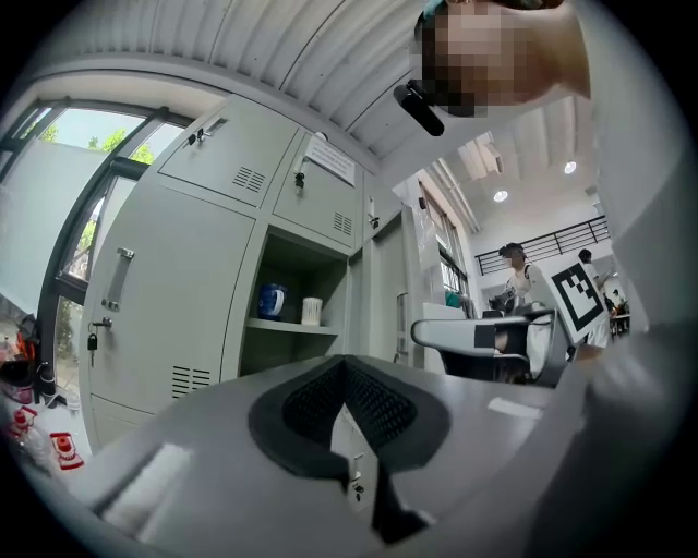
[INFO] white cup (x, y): [312, 310]
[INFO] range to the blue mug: 37.8 cm
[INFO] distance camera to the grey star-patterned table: not in frame
